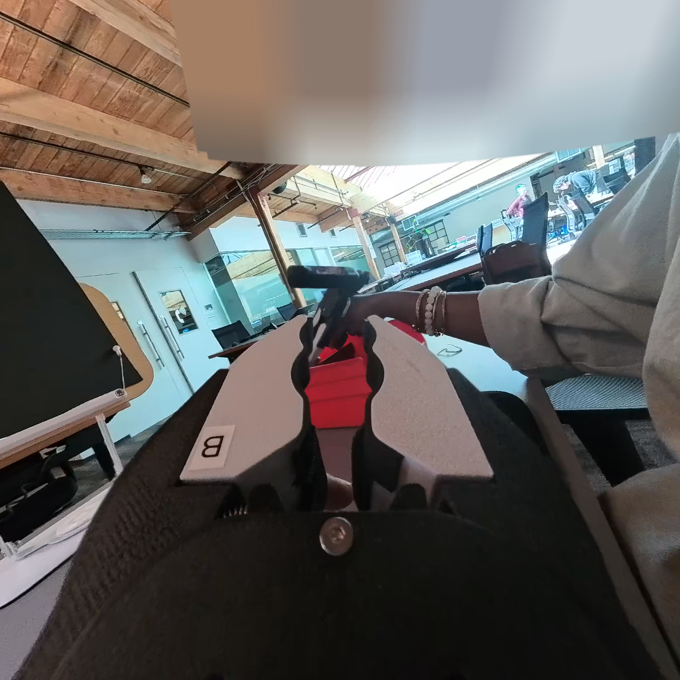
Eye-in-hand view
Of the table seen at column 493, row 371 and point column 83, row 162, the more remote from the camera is point column 83, row 162.
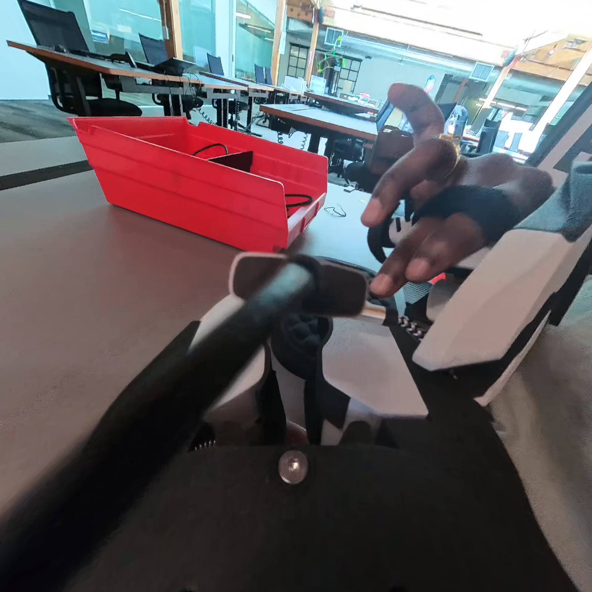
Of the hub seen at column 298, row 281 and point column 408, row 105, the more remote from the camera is point column 408, row 105.
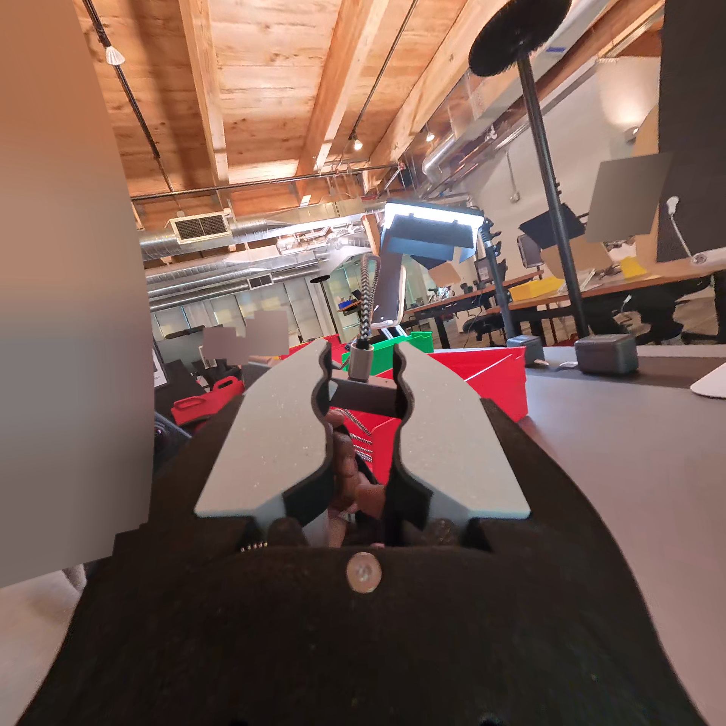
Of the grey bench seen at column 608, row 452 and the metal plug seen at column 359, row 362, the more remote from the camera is the grey bench.
